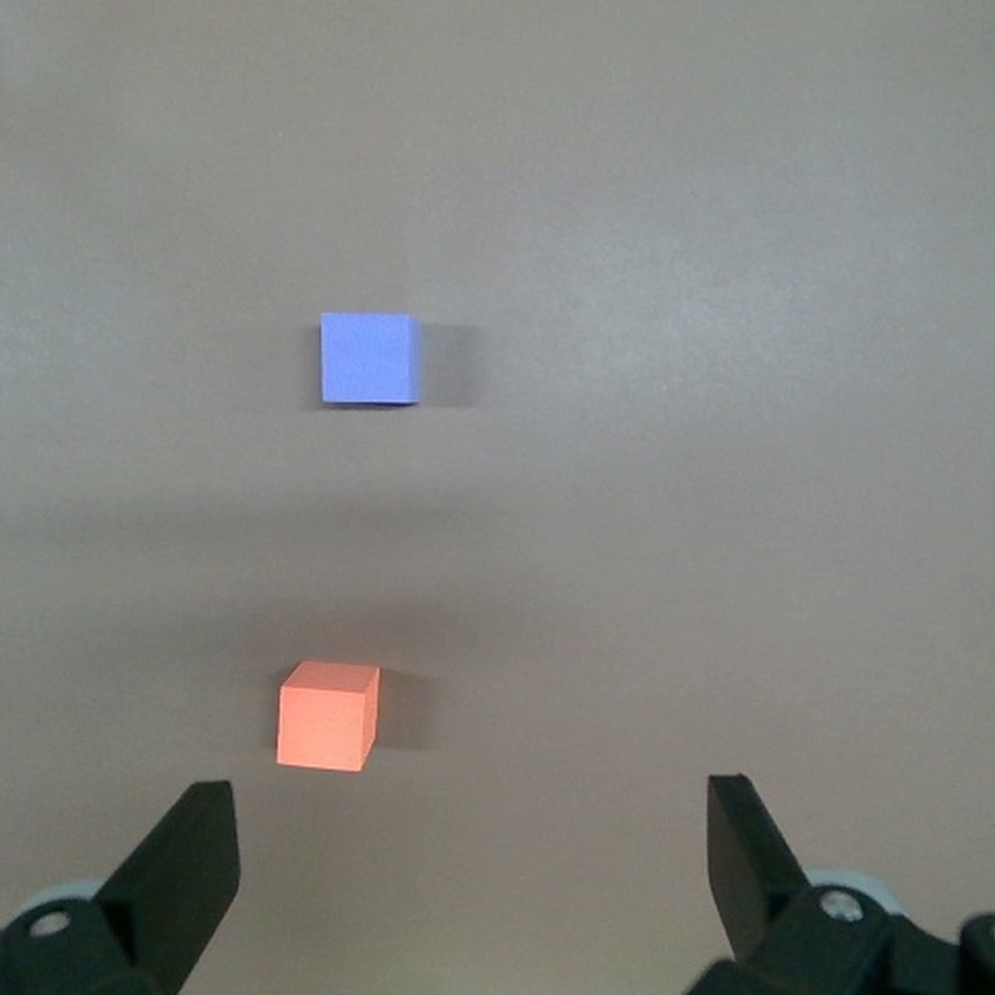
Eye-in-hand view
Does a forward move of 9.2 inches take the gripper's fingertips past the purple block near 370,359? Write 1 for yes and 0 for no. 0
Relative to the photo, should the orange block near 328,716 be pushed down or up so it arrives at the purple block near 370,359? Up.
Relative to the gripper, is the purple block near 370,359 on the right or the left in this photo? Left.
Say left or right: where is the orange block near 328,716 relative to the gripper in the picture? Left.
